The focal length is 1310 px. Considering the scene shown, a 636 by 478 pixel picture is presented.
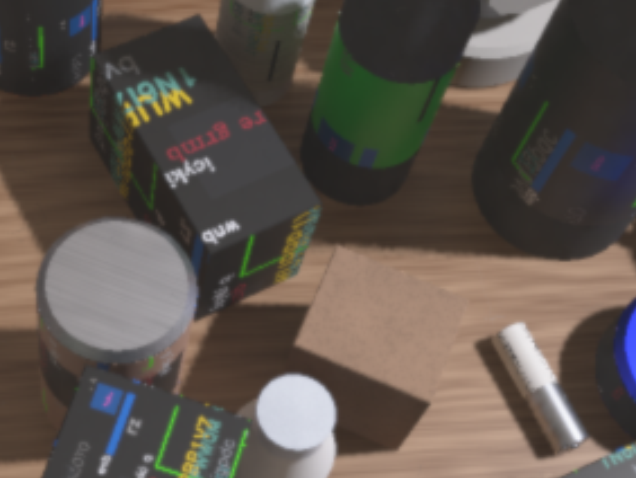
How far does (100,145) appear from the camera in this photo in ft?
2.236

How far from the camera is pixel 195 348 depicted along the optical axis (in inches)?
25.65

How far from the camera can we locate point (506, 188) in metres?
0.683

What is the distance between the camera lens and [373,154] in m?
0.658

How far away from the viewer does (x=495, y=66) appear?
0.733 metres

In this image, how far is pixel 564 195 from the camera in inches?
25.76
